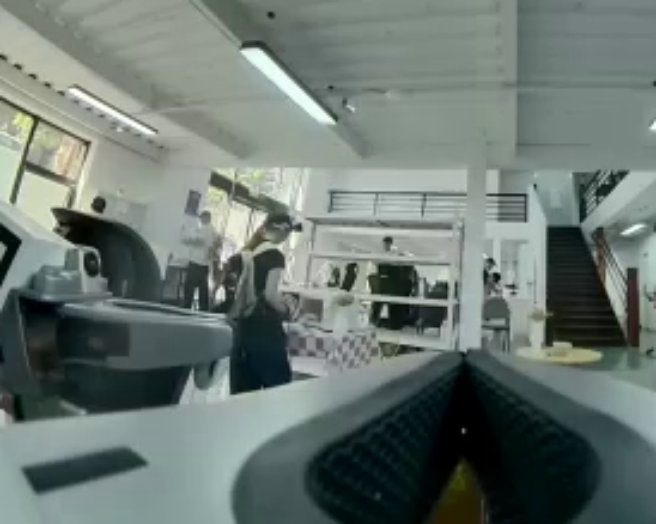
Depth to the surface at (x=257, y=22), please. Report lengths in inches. 97.5 in
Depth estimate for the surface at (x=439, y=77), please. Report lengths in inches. 103.6 in
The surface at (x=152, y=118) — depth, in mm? 4483 mm
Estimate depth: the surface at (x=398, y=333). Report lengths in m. 4.061 m
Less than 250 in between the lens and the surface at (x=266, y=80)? yes
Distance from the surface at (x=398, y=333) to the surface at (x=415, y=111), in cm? 241.3 cm
